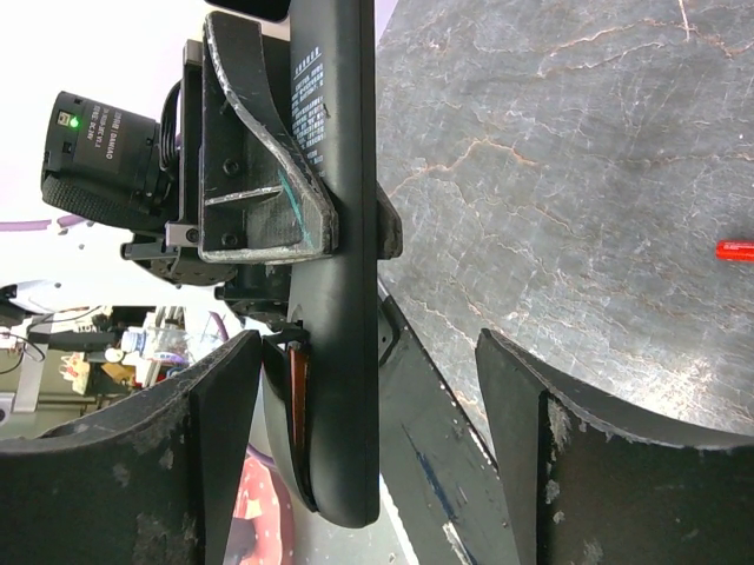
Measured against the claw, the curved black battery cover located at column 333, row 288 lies left.
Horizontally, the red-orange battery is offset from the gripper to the right.
